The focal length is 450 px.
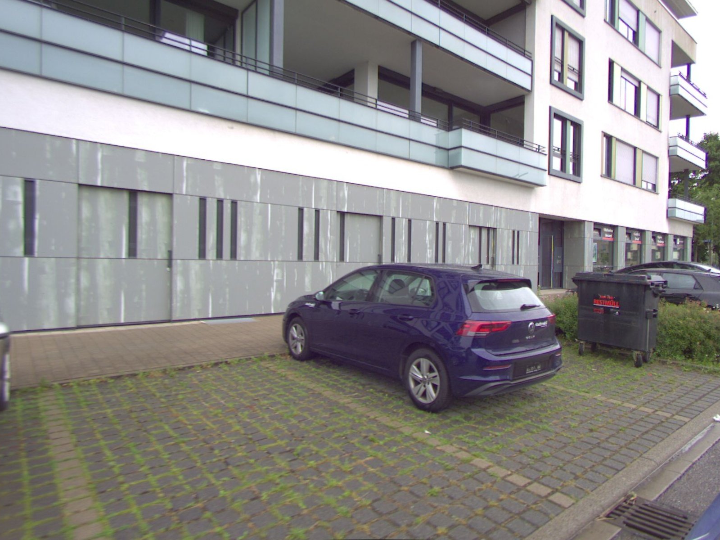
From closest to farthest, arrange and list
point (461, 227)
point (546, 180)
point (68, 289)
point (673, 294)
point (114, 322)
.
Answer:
point (68, 289)
point (114, 322)
point (673, 294)
point (461, 227)
point (546, 180)

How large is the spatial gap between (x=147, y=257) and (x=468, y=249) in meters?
9.55

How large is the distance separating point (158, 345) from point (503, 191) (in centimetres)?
1250

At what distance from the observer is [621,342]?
6775 mm

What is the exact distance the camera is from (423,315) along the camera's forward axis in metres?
4.68

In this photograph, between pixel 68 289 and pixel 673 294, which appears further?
pixel 673 294

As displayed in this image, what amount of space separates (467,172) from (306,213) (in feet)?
20.3

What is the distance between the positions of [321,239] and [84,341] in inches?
215

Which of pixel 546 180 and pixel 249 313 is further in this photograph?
pixel 546 180

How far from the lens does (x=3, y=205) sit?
740 centimetres

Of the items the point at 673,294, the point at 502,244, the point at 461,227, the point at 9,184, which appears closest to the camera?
the point at 9,184

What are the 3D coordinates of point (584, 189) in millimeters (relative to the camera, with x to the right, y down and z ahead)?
(9907, -3391, 19169)

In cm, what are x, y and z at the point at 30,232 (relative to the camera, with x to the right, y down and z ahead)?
(-544, -59, 764)

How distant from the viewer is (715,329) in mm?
6706

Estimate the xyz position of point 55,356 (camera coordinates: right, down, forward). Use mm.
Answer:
(-3995, 1092, 6088)

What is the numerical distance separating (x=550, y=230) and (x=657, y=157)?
10962 mm

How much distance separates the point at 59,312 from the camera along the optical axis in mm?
7906

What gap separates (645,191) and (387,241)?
1869cm

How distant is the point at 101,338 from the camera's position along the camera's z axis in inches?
288

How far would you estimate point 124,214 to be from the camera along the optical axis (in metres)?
8.57

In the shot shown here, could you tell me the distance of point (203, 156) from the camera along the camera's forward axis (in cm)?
928

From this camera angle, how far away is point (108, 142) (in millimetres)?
8250

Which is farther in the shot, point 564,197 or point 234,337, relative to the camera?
point 564,197
